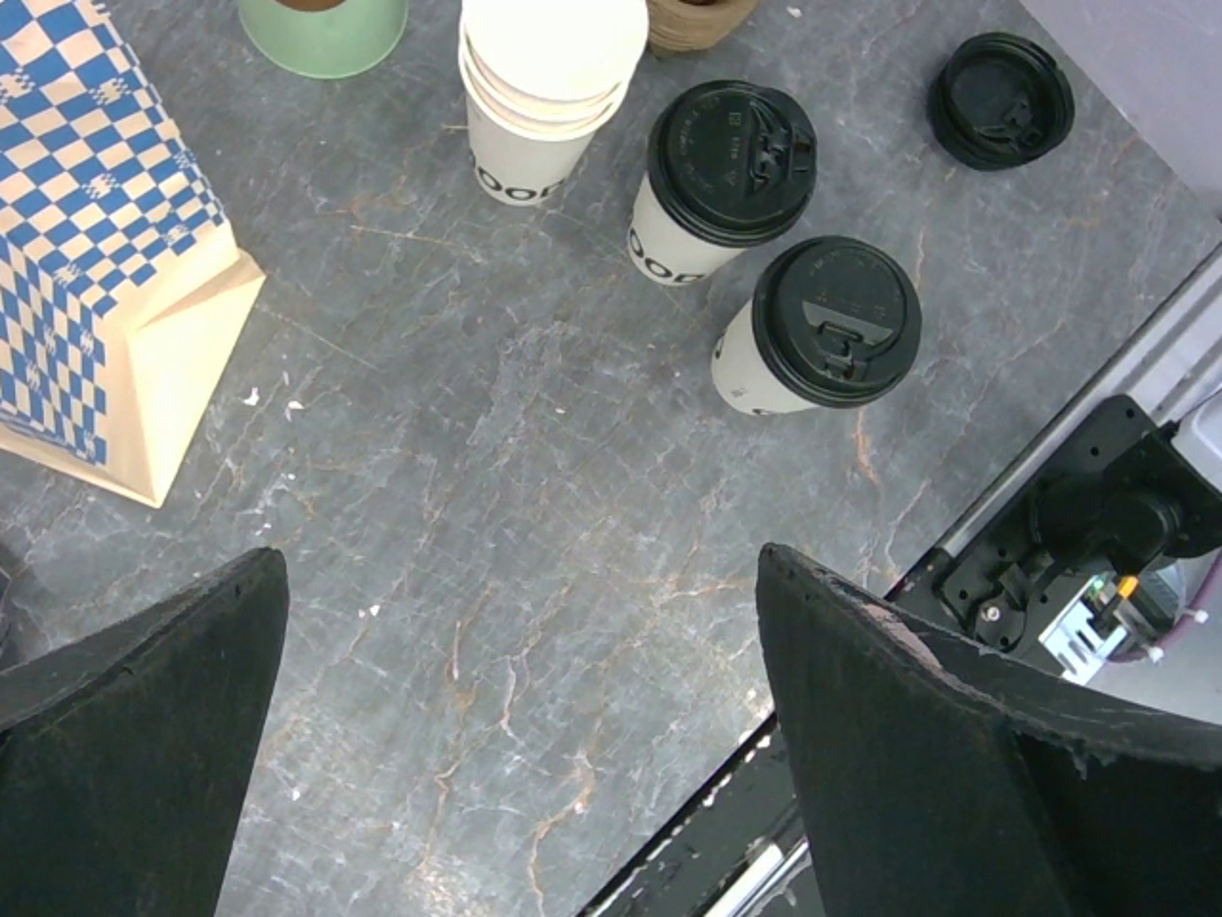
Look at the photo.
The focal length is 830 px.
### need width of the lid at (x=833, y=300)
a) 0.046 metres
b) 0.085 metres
b) 0.085 metres

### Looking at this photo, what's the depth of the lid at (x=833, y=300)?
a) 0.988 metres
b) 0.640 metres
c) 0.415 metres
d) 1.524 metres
c) 0.415 metres

